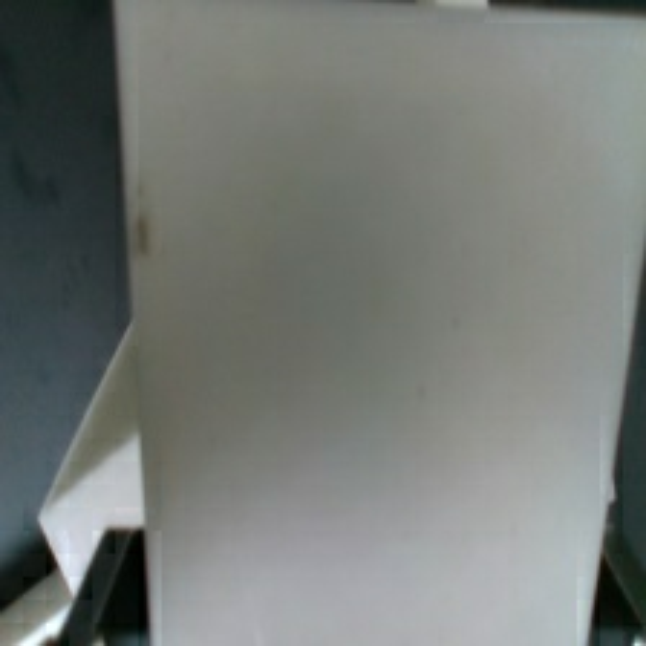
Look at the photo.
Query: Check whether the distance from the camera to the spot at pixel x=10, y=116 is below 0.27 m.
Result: Yes
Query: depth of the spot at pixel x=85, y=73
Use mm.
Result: 207 mm
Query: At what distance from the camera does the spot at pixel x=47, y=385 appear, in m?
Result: 0.235 m
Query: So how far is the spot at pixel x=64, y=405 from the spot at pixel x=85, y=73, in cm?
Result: 9.7 cm
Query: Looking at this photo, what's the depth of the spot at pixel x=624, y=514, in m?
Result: 0.273 m
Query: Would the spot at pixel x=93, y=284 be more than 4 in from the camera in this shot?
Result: Yes
